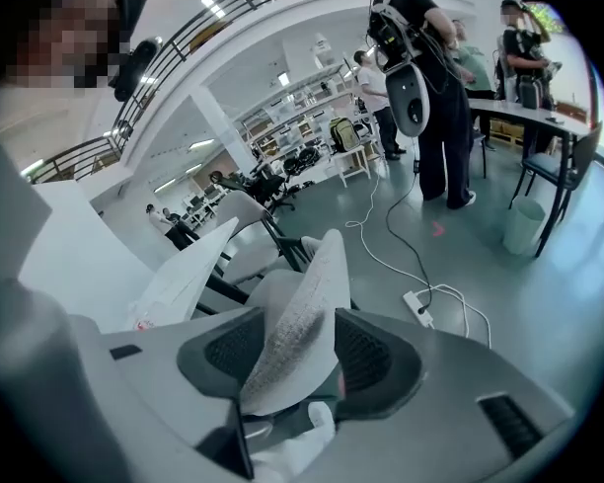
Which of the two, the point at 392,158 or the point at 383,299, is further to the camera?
the point at 392,158

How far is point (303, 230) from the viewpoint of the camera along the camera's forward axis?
1.663 meters

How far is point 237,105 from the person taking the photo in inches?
123.73

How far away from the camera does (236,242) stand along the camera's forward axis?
7.713 ft

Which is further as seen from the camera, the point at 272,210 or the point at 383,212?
the point at 272,210

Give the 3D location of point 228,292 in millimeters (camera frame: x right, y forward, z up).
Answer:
(-317, 588, -224)

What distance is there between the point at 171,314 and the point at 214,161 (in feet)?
19.906

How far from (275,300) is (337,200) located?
1539mm

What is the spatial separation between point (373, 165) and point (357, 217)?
4.275 feet

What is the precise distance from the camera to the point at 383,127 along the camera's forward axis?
165.5 centimetres

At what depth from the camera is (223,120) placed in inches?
67.27

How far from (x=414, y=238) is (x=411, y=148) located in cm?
204.9

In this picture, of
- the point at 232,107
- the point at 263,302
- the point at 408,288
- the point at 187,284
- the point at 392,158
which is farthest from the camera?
the point at 232,107

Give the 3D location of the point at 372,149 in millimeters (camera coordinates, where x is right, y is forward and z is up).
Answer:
(1286, 2290, 1647)

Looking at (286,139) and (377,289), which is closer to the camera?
(377,289)

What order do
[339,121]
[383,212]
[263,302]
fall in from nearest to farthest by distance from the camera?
1. [263,302]
2. [383,212]
3. [339,121]

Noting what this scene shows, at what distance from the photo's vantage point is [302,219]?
1843 millimetres

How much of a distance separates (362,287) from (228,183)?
1.951 metres

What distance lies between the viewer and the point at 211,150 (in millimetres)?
4376

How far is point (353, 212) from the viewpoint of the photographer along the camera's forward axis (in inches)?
57.95

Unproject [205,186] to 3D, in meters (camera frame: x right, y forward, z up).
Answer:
(-3.765, 4.992, 2.154)

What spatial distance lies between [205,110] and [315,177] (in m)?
2.271

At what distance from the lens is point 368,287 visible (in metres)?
0.873
